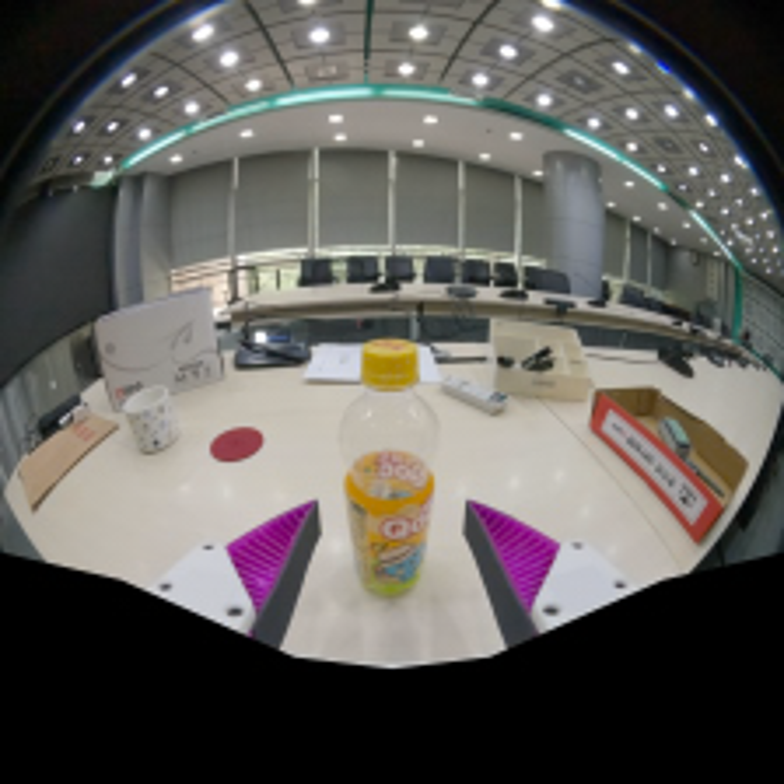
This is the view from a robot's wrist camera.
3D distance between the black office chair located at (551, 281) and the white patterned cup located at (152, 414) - 3.864 m
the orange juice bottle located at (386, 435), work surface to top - 0.211 m
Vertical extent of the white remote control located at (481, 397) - 0.027 m
